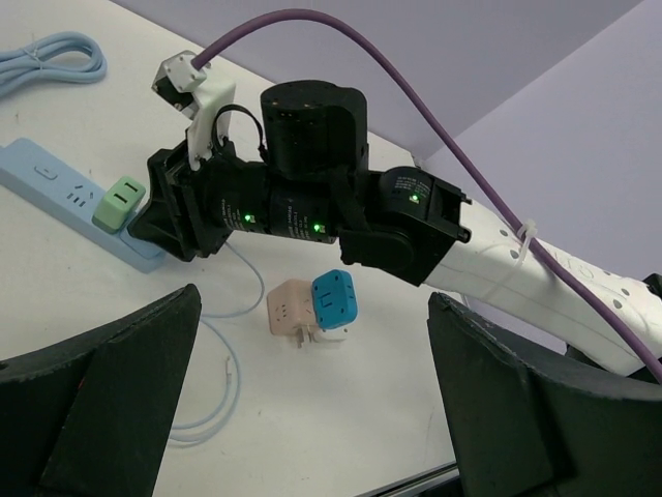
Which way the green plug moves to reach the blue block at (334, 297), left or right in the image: right.
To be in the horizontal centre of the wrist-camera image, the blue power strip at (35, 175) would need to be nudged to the right.
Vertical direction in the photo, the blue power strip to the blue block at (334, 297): down.
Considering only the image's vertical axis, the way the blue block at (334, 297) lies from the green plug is down.
